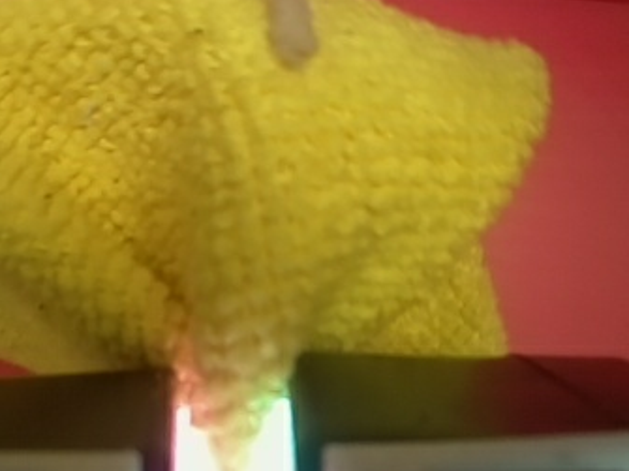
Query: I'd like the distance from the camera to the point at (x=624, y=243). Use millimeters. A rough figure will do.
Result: 161
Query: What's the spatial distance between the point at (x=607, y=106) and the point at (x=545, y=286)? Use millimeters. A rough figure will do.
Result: 47
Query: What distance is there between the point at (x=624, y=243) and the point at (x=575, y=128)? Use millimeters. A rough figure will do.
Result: 30
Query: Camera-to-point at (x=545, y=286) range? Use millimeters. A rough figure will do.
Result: 159
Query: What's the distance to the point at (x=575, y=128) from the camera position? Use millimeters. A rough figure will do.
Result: 159
